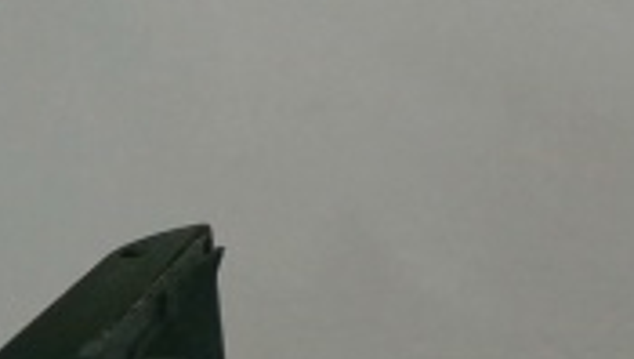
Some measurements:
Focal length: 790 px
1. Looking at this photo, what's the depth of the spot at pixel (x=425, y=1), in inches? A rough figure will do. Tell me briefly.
Somewhere near 9 inches.
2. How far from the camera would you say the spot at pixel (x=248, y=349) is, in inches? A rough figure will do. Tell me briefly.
Close to 7 inches.
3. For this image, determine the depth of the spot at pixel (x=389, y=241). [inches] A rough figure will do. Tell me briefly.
The camera is 7 inches from the spot at pixel (x=389, y=241).
